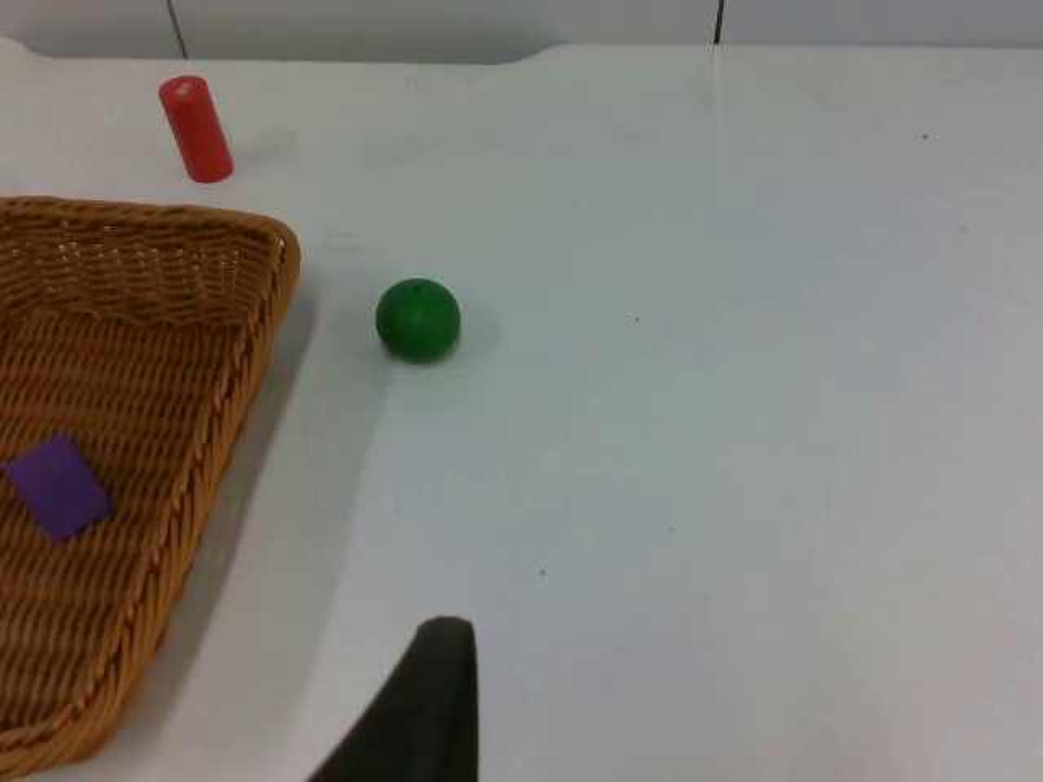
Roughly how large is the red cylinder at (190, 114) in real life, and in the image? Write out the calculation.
Physical size ≈ 6.4 cm
Edge pixels: (178, 77), (213, 182)
Size in pixels = √((213 − 178)² + (182 − 77)²) = 111 px
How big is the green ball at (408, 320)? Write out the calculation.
Physical size ≈ 4.3 cm
Edge pixels: (375, 320), (460, 320)
Size in pixels = 460 − 375 = 85 px
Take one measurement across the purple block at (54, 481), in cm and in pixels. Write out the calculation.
Physical size ≈ 3.9 cm
Edge pixels: (34, 449), (82, 526)
Size in pixels = √((82 − 34)² + (526 − 449)²) = 91 px
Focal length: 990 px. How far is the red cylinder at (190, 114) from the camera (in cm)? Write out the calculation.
Distance from the camera = focal length × physical size / size in pixels = 990 × 6.4 / 111 = 57.1 cm
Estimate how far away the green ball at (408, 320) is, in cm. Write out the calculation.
Distance from the camera = focal length × physical size / size in pixels = 990 × 4.3 / 85 = 50.1 cm
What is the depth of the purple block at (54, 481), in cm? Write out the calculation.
Distance from the camera = focal length × physical size / size in pixels = 990 × 3.9 / 91 = 42.4 cm
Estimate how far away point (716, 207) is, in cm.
59.5
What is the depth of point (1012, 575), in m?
0.421
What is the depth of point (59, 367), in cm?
51.1
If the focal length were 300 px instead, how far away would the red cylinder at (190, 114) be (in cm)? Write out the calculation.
Distance from the camera = focal length × physical size / size in pixels = 300 × 6.4 / 111 = 17.3 cm
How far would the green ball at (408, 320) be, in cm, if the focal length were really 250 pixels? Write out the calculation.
Distance from the camera = focal length × physical size / size in pixels = 250 × 4.3 / 85 = 12.6 cm
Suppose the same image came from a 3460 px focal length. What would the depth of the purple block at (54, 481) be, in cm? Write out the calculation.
Distance from the camera = focal length × physical size / size in pixels = 3460 × 3.9 / 91 = 148.3 cm
